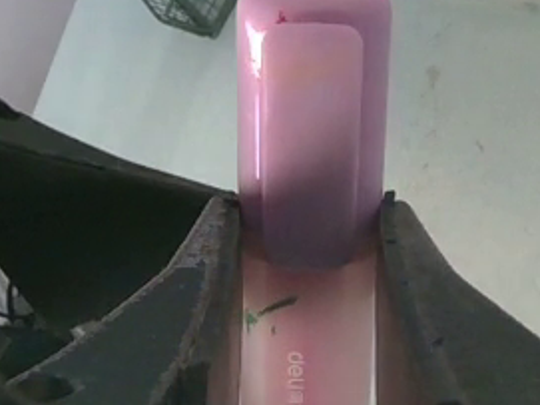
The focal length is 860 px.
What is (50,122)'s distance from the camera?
0.862 meters

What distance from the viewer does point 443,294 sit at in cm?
9.9

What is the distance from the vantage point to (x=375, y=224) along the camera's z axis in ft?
0.449

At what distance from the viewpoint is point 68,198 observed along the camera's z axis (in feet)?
0.766

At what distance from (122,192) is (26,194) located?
0.027 metres

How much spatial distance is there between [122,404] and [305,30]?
0.067m

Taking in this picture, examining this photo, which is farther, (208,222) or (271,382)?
(271,382)

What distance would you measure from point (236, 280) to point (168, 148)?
0.568 meters

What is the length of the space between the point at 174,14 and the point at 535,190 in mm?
384

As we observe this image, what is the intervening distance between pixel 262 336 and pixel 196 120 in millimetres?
516

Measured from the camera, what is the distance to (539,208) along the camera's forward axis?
0.409 meters

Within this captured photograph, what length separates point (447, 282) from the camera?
10.3 cm

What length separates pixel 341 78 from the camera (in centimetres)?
12.3

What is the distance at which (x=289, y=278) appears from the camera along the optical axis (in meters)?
0.141

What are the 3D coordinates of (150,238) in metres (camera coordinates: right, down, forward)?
(-0.032, 0.009, 0.235)

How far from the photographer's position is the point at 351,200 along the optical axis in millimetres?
133

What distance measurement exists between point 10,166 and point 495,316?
0.168 m

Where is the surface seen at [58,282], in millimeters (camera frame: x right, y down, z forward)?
(-59, 22, 250)

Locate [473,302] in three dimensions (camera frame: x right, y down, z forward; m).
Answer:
(0.023, 0.011, 0.096)
